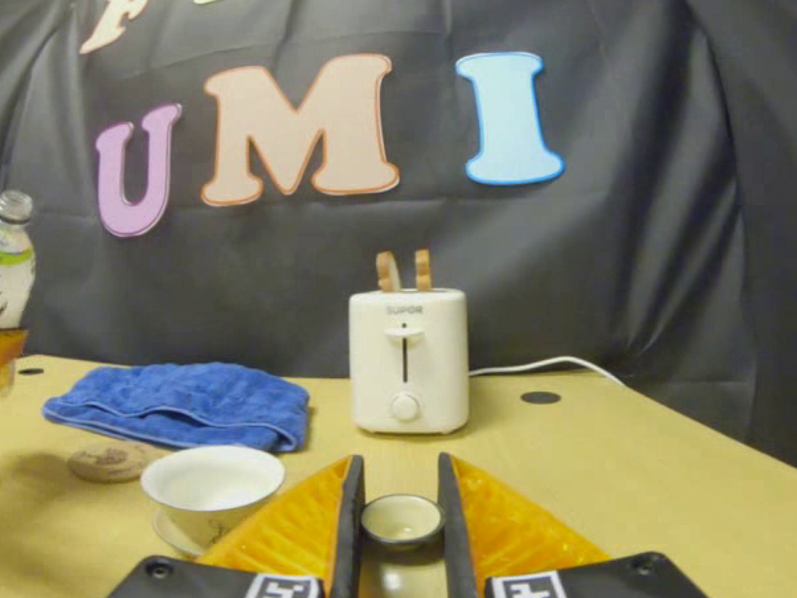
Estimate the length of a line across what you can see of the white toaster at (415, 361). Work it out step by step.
Real size ≈ 13.6 cm
Edge pixels: (349, 363), (466, 360)
Size in pixels = √((466 - 349)² + (363 - 360)²) = 117 px
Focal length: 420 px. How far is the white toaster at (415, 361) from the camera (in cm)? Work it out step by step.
Distance = focal length × real size / size in pixels = 420 × 13.6 / 117 = 48.8 cm
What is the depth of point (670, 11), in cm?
67.2
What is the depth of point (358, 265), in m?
0.786
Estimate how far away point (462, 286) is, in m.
0.780
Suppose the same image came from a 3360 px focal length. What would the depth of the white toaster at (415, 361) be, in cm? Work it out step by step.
Distance = focal length × real size / size in pixels = 3360 × 13.6 / 117 = 390.6 cm
